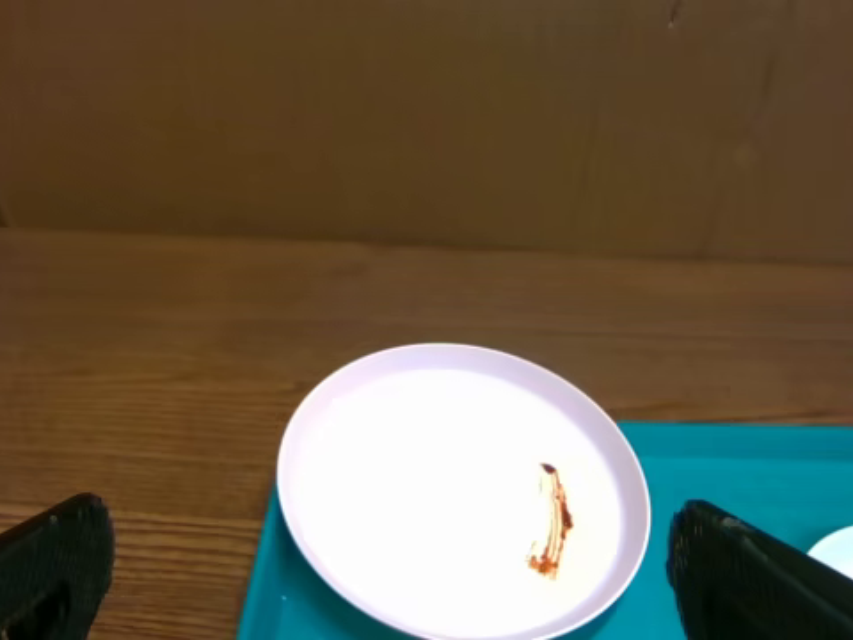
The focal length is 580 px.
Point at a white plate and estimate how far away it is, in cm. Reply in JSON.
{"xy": [427, 434], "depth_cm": 33.7}
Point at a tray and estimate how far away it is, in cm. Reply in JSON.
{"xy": [809, 480], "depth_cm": 33.5}
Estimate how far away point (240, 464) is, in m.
0.334
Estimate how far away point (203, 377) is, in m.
0.406
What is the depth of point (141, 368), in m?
0.412
